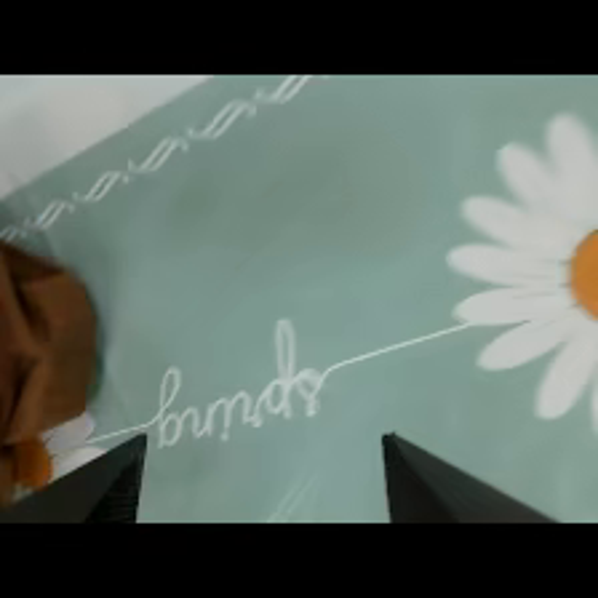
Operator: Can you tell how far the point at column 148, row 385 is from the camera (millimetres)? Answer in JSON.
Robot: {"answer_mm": 319}
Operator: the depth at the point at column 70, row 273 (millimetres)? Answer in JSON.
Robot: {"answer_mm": 319}
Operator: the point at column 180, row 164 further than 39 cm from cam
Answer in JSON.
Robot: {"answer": false}
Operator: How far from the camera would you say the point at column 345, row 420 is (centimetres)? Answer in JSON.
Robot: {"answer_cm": 28}
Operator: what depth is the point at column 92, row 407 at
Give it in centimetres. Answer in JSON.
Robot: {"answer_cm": 34}
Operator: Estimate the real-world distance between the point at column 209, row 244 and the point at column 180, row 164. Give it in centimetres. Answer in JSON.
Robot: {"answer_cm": 4}
